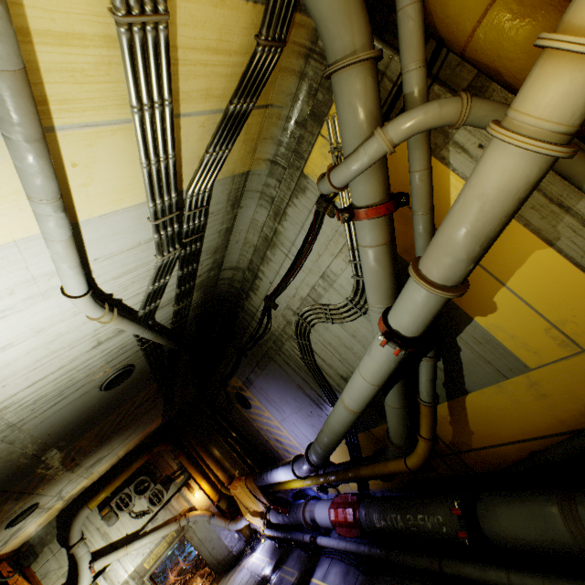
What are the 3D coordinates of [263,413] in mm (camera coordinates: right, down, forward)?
(-1060, 4458, 10766)

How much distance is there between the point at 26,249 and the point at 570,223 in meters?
5.69

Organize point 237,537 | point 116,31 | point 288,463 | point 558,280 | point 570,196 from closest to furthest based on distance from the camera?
point 116,31 → point 570,196 → point 558,280 → point 288,463 → point 237,537

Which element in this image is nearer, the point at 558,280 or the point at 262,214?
the point at 558,280

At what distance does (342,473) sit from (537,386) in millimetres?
4646

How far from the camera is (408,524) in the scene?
5.79m

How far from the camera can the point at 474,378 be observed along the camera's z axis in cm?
472

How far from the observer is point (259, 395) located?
10227mm

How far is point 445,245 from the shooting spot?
2838 mm

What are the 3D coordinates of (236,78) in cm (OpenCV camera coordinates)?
(-65, -250, 341)

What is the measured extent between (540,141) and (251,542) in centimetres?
1768

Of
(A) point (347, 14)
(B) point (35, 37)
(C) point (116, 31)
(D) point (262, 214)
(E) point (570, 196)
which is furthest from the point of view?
(D) point (262, 214)

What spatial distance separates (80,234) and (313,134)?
3.40 meters

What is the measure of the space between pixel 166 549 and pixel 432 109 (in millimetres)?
18757

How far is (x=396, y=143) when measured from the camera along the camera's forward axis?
3.03 meters

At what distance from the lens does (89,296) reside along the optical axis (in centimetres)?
381

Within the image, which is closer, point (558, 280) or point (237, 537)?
point (558, 280)

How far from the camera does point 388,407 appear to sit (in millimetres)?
5215

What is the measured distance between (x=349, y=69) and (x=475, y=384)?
189 inches

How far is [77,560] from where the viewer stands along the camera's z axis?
38.7ft

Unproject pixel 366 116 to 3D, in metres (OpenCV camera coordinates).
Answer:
(0.82, -1.93, 3.21)

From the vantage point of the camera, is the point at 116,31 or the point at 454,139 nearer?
the point at 116,31

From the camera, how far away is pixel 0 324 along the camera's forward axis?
3.42 m
